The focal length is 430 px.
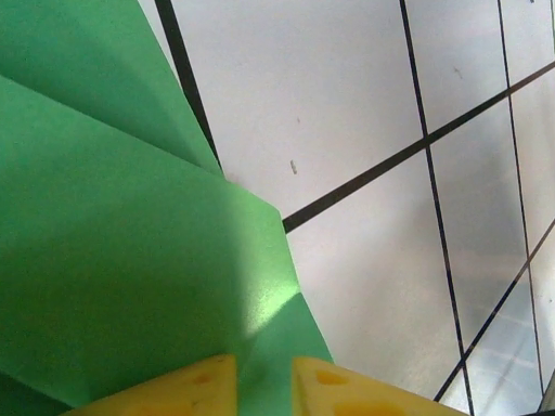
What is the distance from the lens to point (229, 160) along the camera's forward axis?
0.325 ft

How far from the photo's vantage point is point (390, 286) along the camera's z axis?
15.0cm

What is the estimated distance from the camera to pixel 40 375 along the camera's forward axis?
6.3 cm

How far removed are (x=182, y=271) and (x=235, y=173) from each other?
0.030 meters

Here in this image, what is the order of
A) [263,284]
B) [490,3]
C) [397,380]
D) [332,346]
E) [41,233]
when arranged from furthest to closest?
[490,3]
[397,380]
[332,346]
[263,284]
[41,233]

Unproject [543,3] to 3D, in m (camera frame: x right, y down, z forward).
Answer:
(0.166, -0.127, 0.278)

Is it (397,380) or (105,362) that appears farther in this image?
(397,380)

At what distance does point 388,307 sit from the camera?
0.487 ft

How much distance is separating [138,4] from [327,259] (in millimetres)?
80

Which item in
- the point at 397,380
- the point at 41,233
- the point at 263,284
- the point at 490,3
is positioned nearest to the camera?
the point at 41,233

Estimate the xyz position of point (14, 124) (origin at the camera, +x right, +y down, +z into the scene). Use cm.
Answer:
(-3.8, -1.2, 6.0)

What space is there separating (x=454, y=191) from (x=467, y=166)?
0.72 inches

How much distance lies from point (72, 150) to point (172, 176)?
18 millimetres

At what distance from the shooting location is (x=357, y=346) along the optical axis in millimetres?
135

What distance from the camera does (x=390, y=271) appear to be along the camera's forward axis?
5.89 inches

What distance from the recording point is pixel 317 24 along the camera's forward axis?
12.2cm

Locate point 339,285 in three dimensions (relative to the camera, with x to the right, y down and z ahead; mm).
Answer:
(19, 23, 129)

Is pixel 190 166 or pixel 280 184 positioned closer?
pixel 190 166

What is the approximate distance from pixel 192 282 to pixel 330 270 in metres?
0.055

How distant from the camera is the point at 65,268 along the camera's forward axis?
65 mm

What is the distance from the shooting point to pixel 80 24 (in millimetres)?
72

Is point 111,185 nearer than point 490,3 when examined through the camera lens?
Yes

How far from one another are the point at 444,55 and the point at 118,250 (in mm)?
160
